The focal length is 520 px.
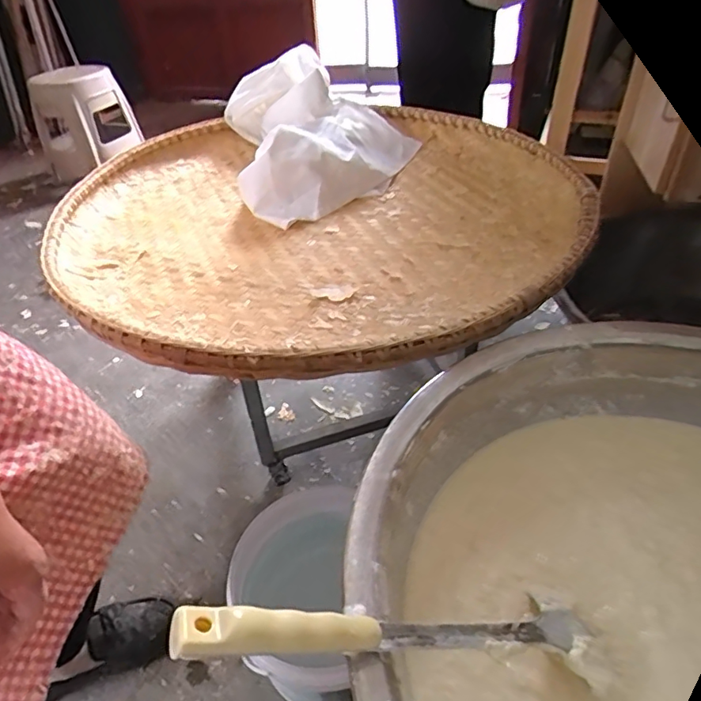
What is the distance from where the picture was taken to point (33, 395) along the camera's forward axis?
0.43m

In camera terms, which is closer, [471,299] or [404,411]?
[404,411]

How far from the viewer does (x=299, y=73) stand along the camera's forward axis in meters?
1.04

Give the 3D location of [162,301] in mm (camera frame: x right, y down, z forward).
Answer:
(-247, -65, 688)

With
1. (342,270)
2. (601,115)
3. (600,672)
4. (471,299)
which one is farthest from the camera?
(601,115)

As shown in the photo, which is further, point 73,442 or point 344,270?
point 344,270

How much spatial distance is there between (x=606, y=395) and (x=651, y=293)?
2.384ft

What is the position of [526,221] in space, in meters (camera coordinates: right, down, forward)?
(0.263, -0.193, 0.781)

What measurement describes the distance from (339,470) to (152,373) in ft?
1.61

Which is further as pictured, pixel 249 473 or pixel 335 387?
pixel 335 387

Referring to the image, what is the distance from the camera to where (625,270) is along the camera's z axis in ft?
3.80

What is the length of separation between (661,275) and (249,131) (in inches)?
35.89

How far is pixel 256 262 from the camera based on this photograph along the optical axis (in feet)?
2.48

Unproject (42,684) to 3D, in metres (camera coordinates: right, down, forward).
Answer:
(-0.249, 0.271, 0.423)

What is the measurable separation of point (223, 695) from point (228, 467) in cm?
36.7

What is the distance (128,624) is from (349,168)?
2.472 ft

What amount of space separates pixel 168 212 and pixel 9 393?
54.3 cm

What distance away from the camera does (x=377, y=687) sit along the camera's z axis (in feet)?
1.05

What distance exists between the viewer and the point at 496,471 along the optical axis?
0.54 m

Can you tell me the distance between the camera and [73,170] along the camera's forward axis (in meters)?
2.01

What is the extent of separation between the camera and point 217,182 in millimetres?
984

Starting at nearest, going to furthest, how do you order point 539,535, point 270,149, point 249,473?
point 539,535 → point 270,149 → point 249,473

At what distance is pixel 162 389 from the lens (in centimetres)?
111.2
